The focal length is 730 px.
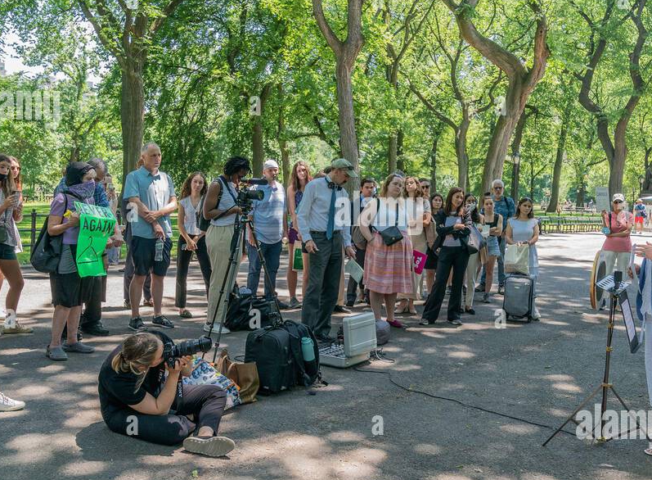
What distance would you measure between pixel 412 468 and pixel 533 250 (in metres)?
7.53

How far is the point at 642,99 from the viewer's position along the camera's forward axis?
125ft

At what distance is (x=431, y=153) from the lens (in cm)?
4383

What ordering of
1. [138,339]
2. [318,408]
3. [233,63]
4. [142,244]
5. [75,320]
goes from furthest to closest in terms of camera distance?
[233,63] > [142,244] > [75,320] > [318,408] > [138,339]

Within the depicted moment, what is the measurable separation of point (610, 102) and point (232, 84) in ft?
81.0

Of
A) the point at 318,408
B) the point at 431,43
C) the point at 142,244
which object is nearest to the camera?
the point at 318,408

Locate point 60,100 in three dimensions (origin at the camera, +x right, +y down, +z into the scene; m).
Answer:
(-14.20, -7.49, 40.55)

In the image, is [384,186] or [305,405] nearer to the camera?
[305,405]

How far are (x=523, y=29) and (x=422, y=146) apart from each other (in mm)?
19103

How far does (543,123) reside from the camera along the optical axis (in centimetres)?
3949

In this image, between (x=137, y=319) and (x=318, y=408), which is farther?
(x=137, y=319)

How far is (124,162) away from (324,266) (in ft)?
44.1

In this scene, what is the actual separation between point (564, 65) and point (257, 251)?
49.4ft

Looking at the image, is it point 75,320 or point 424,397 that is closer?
point 424,397

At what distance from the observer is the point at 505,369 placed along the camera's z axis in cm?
773

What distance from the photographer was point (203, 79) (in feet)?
90.8

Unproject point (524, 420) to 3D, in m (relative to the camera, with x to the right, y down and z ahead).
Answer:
(1.66, 1.50, 5.96)

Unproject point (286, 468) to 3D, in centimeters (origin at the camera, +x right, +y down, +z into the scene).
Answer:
(-26, 152, 487)

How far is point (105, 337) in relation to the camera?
8.78 m

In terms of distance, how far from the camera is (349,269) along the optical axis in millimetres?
8130

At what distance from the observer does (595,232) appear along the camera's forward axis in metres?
41.4

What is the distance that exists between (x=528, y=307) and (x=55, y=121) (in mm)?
39445

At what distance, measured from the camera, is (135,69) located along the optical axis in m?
19.5
